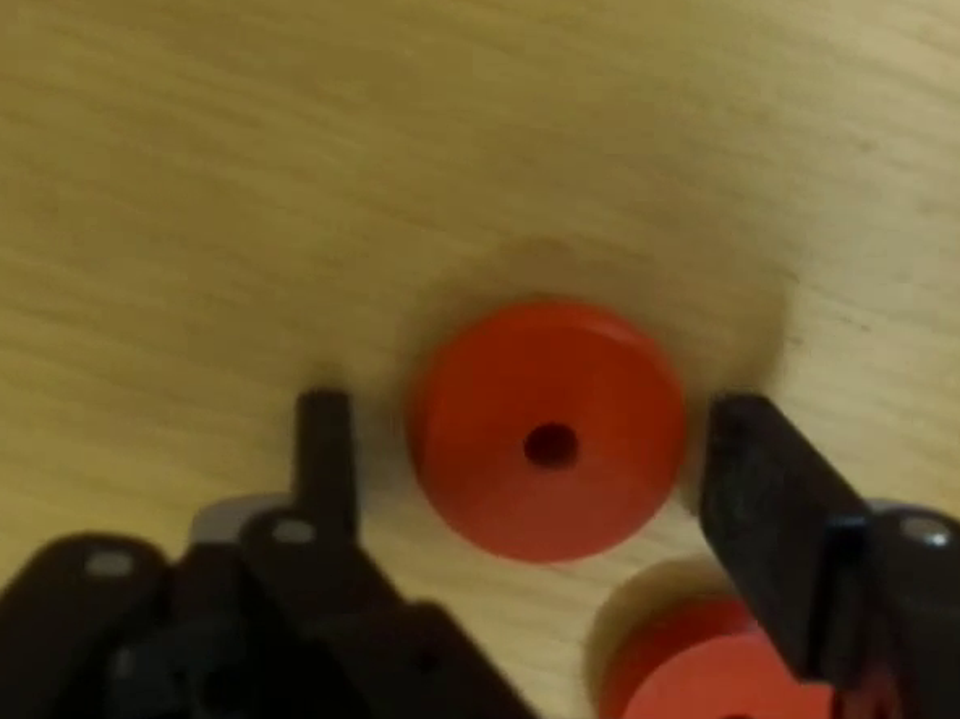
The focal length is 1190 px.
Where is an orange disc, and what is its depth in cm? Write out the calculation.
Position in the image: (551, 395)
Endpoints: (410, 431), (685, 431)
Apparent size = 685 - 410 = 275 px
True size ≈ 3.7 cm
Depth = focal length * true size / apparent size = 1190 * 3.7 / 275 = 16.0 cm
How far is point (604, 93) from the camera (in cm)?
15.1
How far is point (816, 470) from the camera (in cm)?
14.0
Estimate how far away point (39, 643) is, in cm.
10.4
